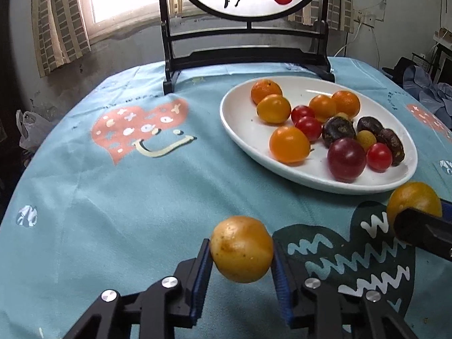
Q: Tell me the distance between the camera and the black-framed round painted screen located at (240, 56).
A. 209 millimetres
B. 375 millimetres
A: B. 375 millimetres
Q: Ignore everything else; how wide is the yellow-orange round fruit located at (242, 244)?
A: 32 millimetres
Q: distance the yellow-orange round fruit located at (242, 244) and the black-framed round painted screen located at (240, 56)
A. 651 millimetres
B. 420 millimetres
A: B. 420 millimetres
